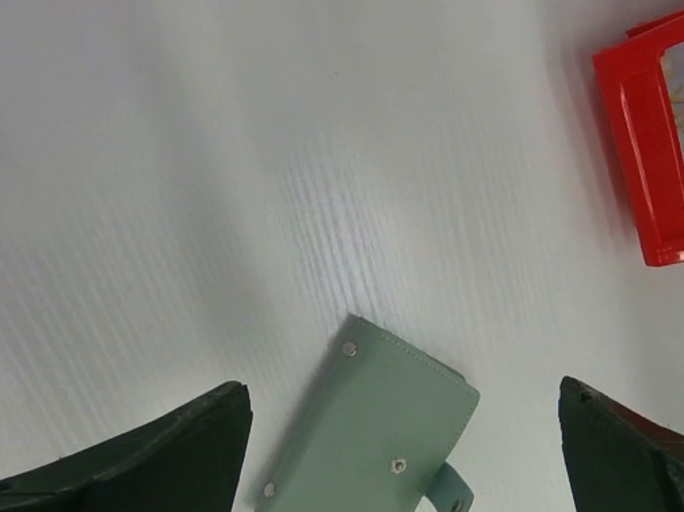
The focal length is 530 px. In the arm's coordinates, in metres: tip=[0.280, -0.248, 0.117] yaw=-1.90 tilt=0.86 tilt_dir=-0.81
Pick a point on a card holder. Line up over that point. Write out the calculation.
Card holder: pixel (386, 413)
Going straight down, the gripper lands at: (297, 342)
Error right in the picture ≈ 0.040 m
Error up in the picture ≈ -0.036 m
Picture right, in the arm's axes = (cos(yaw), sin(yaw)) = (cos(-1.90), sin(-1.90)) = (-0.323, -0.946)
Picture up, in the arm's axes = (-sin(yaw), cos(yaw)) = (0.946, -0.323)
Move = error right × picture right + error up × picture up = 0.040 × (-0.323, -0.946) + (-0.036) × (0.946, -0.323) = (-0.047, -0.026) m
New position = tip + move = (0.280, -0.248) + (-0.047, -0.026) = (0.233, -0.274) m
Distance to move = √((-0.047)² + (-0.026)²) = 0.054 m
Lined up already (within 0.02 m)? 0.054 ≥ 0.02, so no
